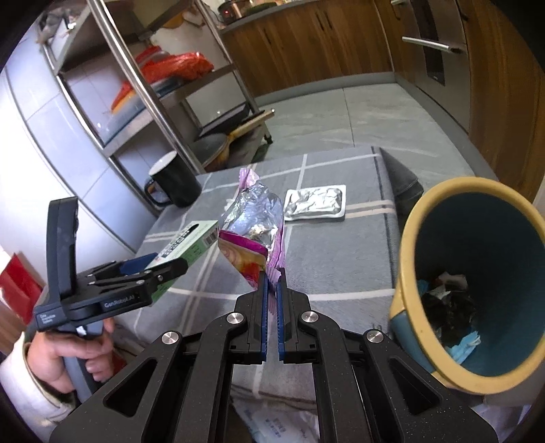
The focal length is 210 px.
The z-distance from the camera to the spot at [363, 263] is 21.6 cm.
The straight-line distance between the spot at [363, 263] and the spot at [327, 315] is 7.0 cm.
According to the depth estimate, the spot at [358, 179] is 30.3 cm from the camera.
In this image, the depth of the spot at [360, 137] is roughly 78.3 cm.
